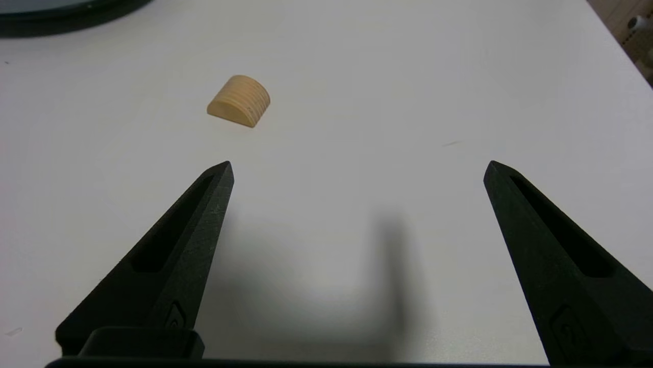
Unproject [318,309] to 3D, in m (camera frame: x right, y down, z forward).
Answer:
(-0.005, 0.060, 0.165)

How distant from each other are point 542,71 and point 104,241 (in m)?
0.380

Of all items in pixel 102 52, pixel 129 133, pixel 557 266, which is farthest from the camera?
pixel 102 52

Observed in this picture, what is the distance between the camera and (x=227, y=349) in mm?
151

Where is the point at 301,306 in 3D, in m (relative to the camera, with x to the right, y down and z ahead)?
(-0.014, 0.059, 0.165)

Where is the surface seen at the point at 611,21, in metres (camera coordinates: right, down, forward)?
(1.039, -0.611, 1.212)

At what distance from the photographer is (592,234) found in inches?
8.22

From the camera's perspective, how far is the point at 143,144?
8.40 inches

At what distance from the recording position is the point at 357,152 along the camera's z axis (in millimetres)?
230

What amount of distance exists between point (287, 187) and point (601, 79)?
32.7cm

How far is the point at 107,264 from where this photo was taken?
6.61 inches

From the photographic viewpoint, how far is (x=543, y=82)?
306 millimetres

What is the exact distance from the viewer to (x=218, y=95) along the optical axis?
229 mm

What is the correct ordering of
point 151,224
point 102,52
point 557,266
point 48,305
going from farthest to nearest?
point 102,52, point 151,224, point 48,305, point 557,266

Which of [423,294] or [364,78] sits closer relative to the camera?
[423,294]

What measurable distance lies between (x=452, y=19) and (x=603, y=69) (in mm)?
157

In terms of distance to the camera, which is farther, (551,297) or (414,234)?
(414,234)

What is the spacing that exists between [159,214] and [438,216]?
164mm

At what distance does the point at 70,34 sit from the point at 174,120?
14.2cm

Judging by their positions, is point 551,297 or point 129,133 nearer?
point 551,297

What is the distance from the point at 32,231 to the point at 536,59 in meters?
0.421

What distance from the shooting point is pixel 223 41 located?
0.290 m

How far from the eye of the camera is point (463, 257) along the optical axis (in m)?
0.190
